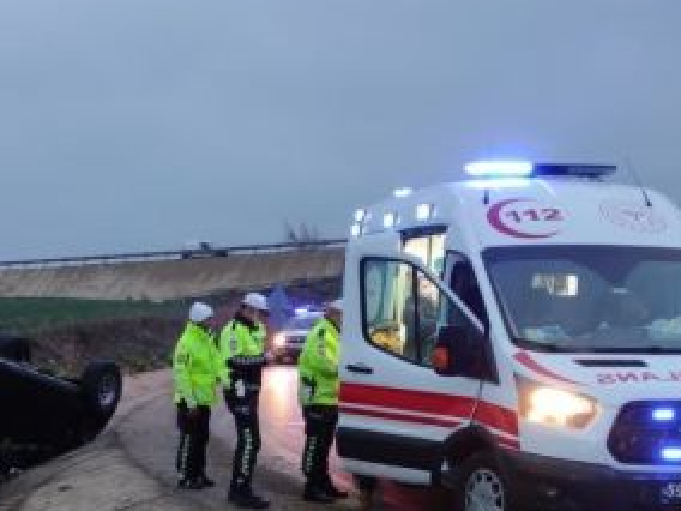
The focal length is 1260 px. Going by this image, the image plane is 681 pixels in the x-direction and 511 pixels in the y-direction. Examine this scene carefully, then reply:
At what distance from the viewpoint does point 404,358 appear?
9.62m

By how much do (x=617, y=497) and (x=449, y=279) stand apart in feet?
7.11

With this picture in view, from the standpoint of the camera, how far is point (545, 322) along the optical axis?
8642 mm

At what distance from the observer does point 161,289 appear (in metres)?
65.1

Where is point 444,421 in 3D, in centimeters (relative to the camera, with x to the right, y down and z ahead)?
(73, 118, 901)

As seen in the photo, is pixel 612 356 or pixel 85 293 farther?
pixel 85 293

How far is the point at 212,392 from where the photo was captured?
1114 centimetres

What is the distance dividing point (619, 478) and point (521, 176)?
3.15m

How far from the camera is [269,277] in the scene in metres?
60.8

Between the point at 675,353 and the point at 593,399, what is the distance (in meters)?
0.89

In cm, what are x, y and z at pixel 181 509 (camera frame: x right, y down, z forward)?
(-132, 212, 1033)

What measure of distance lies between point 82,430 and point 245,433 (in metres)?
4.25

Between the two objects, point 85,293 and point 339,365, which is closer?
point 339,365

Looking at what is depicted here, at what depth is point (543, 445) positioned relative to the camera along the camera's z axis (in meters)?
7.98

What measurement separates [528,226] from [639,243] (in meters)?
0.78

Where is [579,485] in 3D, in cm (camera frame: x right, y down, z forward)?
(144, 140, 779)

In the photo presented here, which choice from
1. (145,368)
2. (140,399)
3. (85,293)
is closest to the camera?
(140,399)

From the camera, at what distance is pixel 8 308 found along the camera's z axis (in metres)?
46.7

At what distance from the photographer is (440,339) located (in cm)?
881

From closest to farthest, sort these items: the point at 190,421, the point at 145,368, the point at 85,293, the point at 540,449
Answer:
the point at 540,449, the point at 190,421, the point at 145,368, the point at 85,293

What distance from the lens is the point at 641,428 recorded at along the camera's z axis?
778 centimetres

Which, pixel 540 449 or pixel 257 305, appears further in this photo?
pixel 257 305

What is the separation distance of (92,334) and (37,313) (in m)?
14.4
